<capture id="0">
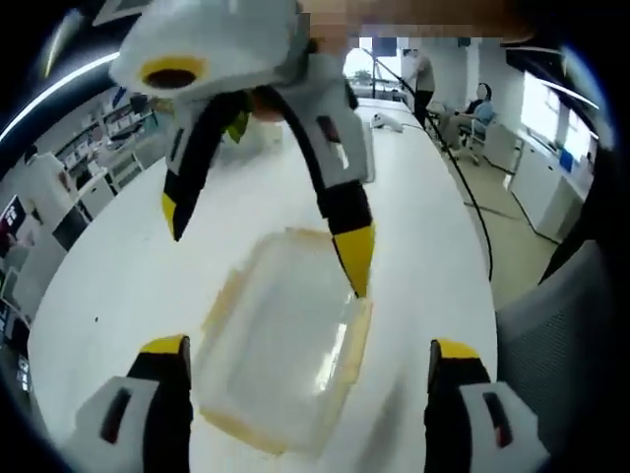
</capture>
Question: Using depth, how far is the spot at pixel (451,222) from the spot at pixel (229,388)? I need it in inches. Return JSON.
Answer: {"estimate_in": 15.3}

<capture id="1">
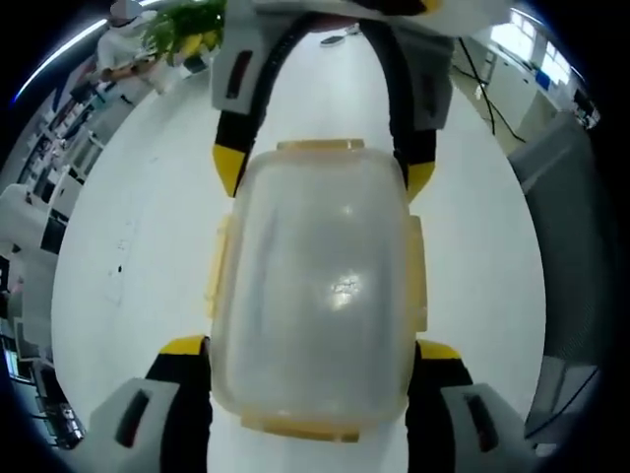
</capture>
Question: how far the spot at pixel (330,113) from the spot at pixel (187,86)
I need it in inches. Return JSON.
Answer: {"estimate_in": 22.1}

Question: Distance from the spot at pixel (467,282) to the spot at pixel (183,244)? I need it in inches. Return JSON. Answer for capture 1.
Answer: {"estimate_in": 11.7}

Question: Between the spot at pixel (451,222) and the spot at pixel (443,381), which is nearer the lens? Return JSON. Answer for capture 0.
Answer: {"estimate": "spot at pixel (443,381)"}

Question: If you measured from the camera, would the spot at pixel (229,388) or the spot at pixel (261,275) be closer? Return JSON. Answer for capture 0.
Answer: {"estimate": "spot at pixel (229,388)"}

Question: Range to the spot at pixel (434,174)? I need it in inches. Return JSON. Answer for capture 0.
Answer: {"estimate_in": 15.9}

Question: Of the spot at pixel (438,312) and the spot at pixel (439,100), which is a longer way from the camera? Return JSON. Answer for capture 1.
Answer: {"estimate": "spot at pixel (438,312)"}

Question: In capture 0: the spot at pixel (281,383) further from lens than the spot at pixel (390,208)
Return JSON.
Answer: {"estimate": false}

